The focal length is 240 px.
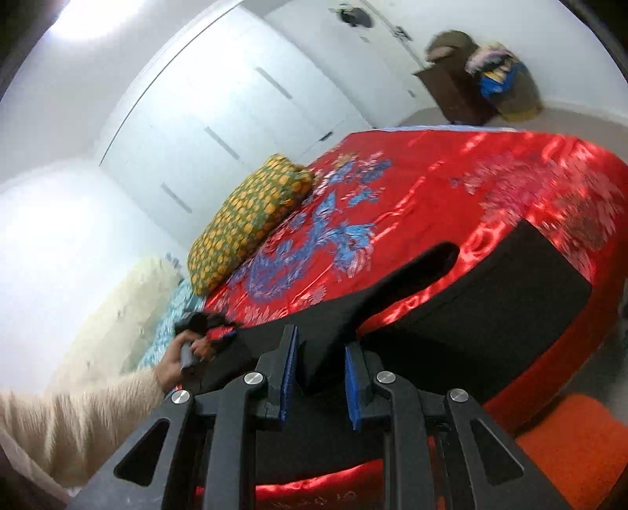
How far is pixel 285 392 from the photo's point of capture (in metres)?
0.076

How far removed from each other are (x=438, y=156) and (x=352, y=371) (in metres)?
0.570

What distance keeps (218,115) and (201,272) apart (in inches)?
65.27

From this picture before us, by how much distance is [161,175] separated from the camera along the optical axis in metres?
2.014

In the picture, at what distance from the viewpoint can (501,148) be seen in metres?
0.320

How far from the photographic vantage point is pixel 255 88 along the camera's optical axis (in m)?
1.764

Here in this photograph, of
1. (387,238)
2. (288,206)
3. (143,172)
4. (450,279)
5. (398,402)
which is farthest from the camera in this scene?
(143,172)

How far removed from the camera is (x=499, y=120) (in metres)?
1.063

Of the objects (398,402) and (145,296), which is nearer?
(398,402)

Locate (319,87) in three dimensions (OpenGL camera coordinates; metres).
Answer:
(0.007, 1.766, -1.854)

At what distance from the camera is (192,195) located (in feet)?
7.242

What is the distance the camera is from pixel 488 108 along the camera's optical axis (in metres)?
1.087

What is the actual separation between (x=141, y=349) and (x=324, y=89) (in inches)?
102.92

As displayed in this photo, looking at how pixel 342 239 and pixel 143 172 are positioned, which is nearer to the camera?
pixel 342 239

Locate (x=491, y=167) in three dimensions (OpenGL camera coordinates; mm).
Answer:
(307, 181, -316)

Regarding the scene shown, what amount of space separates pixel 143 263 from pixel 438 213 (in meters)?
1.985

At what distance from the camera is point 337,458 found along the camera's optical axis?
0.204 metres

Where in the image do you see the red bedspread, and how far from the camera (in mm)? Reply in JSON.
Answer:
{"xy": [451, 188], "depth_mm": 374}
